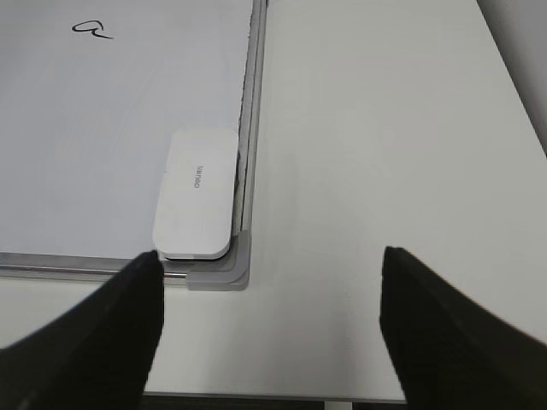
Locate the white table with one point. (385, 128)
